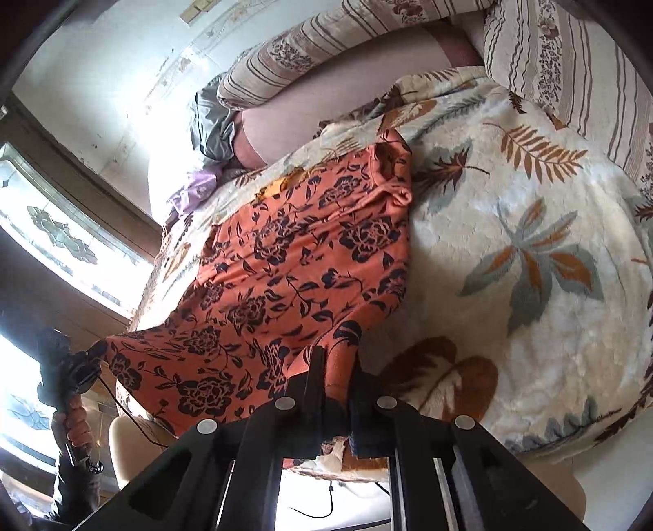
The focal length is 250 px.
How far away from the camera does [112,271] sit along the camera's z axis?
1.014 metres

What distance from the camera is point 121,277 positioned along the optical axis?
1066mm

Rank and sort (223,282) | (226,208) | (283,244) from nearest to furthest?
(283,244), (223,282), (226,208)

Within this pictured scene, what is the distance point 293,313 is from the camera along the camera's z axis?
1.021 ft

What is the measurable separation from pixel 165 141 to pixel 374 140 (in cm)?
91.9

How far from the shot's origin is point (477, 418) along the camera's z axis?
164 millimetres

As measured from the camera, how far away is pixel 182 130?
71.1 cm

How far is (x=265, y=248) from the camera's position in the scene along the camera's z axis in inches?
15.48

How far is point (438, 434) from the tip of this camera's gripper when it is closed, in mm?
72

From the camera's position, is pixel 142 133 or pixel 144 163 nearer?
pixel 142 133

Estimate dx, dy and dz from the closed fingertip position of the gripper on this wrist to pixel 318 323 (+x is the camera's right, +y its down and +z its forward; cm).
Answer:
(-1.2, 0.1, 15.4)

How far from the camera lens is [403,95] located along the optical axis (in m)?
0.437

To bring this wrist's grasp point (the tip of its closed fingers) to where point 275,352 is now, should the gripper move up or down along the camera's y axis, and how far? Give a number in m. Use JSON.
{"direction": "down", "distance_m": 0.038}

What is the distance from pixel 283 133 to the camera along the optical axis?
620 millimetres

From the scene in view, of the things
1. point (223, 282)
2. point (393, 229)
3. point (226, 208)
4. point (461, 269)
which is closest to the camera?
point (461, 269)

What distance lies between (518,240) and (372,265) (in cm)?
16.8

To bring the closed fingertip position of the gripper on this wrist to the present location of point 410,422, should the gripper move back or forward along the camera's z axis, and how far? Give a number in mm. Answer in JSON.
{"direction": "back", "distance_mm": 59}

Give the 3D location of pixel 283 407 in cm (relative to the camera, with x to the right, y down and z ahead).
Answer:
(-1.5, 4.0, 7.8)

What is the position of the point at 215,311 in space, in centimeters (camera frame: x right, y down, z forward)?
(-19.3, 3.7, 39.9)

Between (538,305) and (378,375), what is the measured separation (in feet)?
0.540

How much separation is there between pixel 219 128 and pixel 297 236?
638 mm

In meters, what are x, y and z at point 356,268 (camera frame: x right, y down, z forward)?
(0.032, -0.025, 0.293)

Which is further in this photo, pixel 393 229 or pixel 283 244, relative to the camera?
pixel 283 244

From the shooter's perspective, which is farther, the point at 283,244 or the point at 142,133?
the point at 142,133

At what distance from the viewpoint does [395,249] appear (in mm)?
275

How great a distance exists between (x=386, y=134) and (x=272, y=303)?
0.323 m

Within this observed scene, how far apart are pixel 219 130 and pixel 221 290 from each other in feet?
1.968
